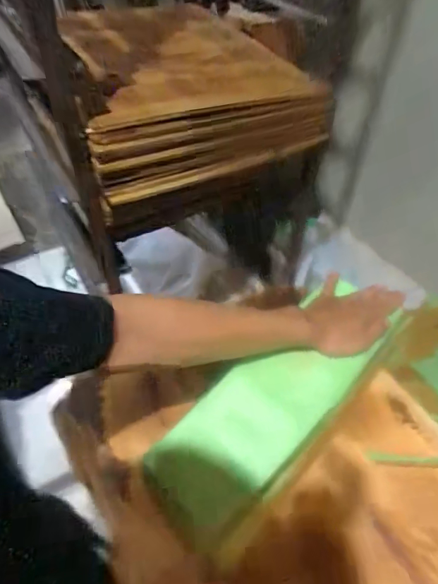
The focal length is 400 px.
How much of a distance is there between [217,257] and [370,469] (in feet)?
3.467

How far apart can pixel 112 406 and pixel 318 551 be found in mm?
318

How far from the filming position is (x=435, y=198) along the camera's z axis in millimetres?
1618

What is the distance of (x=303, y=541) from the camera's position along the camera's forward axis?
0.462 metres

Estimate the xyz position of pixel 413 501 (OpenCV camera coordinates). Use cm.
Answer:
(23.7, 25.4, 48.6)

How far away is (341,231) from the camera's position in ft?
6.245

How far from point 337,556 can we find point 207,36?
99.8 cm

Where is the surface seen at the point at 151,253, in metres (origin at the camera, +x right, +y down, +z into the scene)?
(-0.252, -0.146, 1.483)

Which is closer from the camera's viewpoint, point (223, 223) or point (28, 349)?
point (28, 349)

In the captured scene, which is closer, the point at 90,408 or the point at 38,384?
the point at 38,384

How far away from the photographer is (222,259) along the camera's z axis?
4.877ft

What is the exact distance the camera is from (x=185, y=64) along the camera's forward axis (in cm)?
79.6

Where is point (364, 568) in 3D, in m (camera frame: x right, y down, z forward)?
(0.161, 0.306, 0.442)

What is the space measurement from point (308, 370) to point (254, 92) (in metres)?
0.568

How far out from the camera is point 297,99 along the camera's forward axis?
704 mm

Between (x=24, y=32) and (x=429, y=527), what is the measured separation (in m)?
0.836

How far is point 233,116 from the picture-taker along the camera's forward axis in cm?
66.4

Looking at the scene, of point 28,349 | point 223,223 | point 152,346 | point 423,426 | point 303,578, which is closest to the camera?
point 28,349

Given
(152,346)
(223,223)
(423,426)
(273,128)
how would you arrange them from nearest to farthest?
(152,346) < (423,426) < (273,128) < (223,223)

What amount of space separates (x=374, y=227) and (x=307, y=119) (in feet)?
4.026

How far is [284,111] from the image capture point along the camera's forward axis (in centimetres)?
70.2

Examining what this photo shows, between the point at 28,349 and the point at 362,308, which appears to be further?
the point at 362,308

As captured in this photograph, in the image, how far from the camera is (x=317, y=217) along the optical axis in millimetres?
2046
